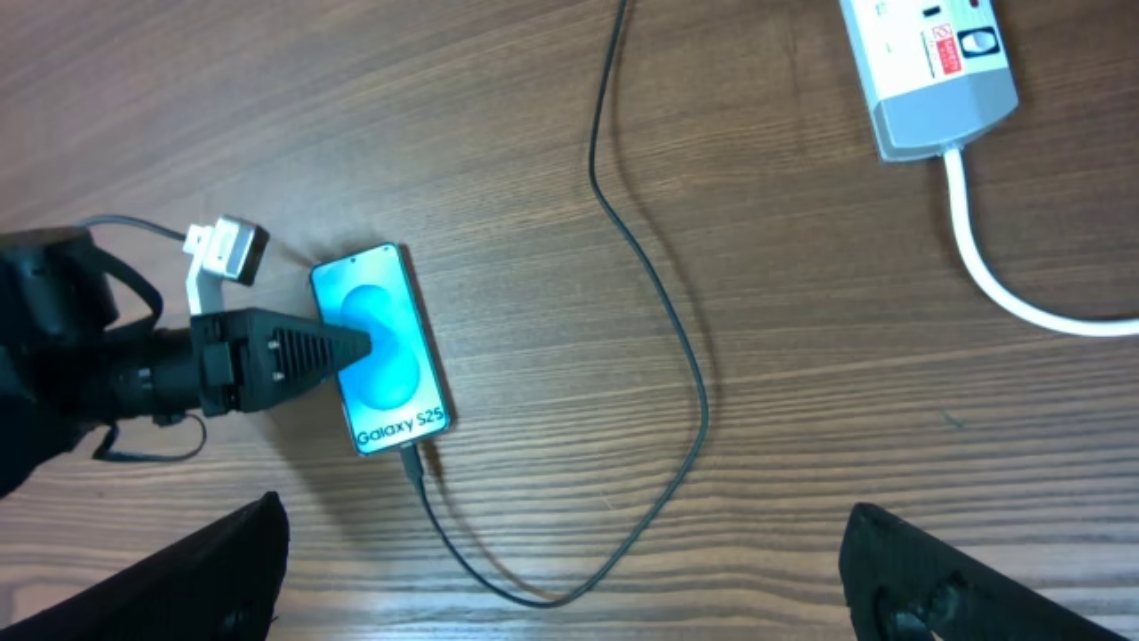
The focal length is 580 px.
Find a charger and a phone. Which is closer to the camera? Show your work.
Charger: at (928, 43), depth ≈ 30.6 cm
Phone: at (397, 415), depth ≈ 41.3 cm
Comparison: 30.6 < 41.3
Closer to the camera: charger
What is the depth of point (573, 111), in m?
0.40
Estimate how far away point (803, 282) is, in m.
0.34
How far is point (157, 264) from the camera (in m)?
0.51
